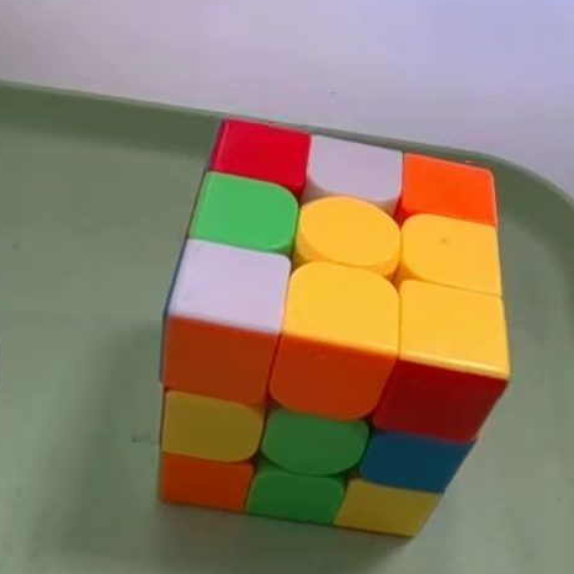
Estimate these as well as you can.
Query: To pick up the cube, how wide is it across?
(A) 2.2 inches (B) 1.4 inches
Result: A
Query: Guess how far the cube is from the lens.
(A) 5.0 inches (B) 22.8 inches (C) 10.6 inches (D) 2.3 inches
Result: A
